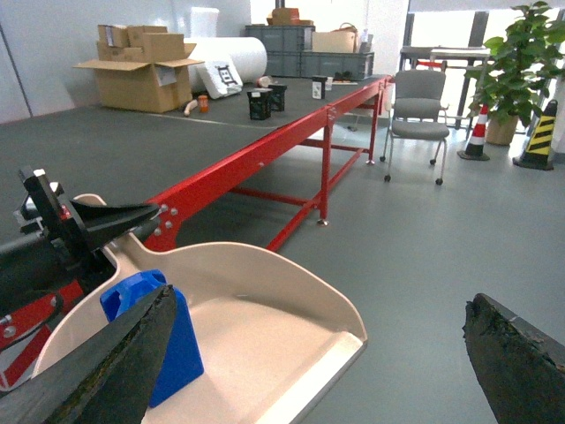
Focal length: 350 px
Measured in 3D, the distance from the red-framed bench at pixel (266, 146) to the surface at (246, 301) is 1.042 m.
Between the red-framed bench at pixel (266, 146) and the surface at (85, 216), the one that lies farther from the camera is the red-framed bench at pixel (266, 146).
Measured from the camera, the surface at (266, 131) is 1.464 m away.
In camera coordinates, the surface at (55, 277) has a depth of 0.299 m.
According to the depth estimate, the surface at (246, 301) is 0.334 m from the camera.
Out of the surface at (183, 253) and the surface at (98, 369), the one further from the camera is the surface at (183, 253).
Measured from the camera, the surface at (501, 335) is 0.084 m away.
